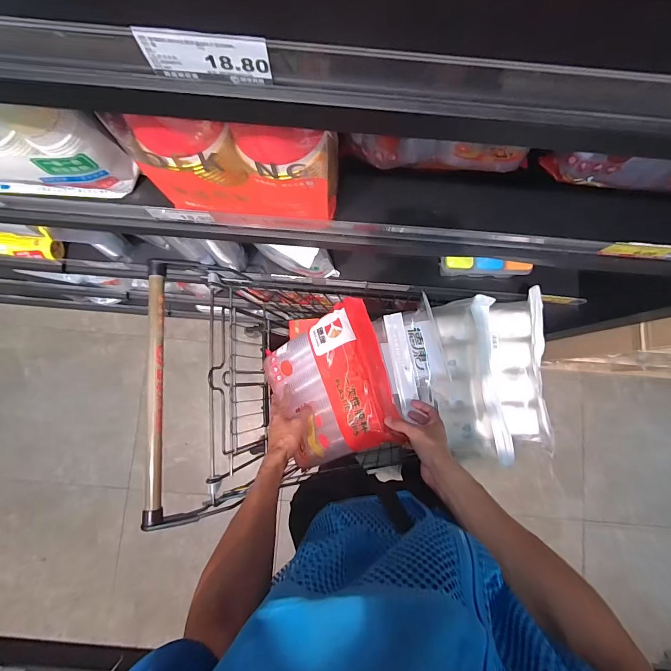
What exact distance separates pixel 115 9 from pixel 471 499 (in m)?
0.647

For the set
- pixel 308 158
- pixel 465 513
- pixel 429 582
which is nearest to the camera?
pixel 429 582

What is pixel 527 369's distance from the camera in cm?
73.9

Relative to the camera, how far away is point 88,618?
1.333m

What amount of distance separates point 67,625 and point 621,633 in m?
1.763

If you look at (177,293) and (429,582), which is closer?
(429,582)

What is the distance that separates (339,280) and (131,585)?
4.623 feet

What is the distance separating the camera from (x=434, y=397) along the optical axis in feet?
2.453

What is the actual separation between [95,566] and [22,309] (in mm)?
1015

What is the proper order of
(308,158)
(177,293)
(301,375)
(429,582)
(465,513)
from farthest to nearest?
1. (177,293)
2. (301,375)
3. (465,513)
4. (308,158)
5. (429,582)

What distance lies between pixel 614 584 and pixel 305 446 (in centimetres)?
136.6

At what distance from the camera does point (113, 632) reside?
1328 millimetres

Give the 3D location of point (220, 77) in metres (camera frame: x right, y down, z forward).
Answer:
(-0.089, -0.200, 0.285)

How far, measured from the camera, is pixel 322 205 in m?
0.482

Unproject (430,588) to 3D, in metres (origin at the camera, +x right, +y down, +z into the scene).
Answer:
(0.075, 0.199, 0.289)

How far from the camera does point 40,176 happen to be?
485 mm

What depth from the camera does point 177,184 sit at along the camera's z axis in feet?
1.464

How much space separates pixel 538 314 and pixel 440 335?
20.0 centimetres

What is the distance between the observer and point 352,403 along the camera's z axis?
0.680 meters

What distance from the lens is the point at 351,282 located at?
829mm

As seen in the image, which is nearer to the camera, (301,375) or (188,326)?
(301,375)

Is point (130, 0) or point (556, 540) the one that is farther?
point (556, 540)

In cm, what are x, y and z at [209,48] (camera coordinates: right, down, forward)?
(-9.0, -20.4, 26.1)
